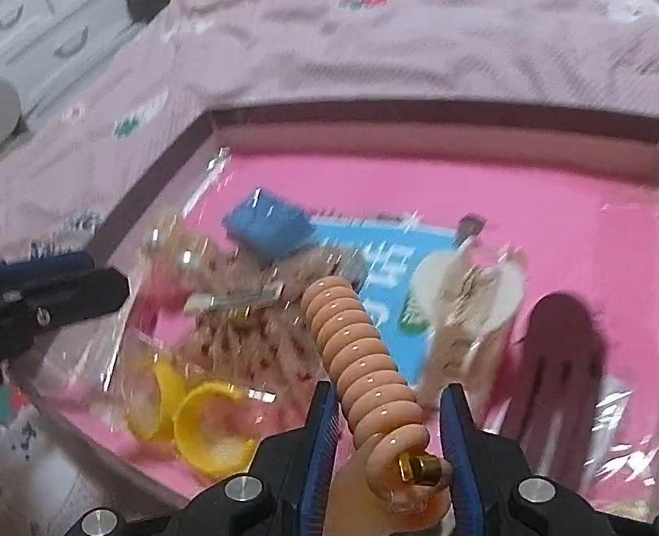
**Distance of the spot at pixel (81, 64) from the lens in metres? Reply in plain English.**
Looking through the camera, the spot at pixel (81, 64) is about 1.254m away.

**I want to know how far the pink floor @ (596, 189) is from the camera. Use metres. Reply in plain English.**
The pink floor @ (596, 189) sits 0.218m from the camera.

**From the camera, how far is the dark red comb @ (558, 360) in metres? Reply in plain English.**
Seen from the camera, the dark red comb @ (558, 360) lies at a depth of 0.138m.

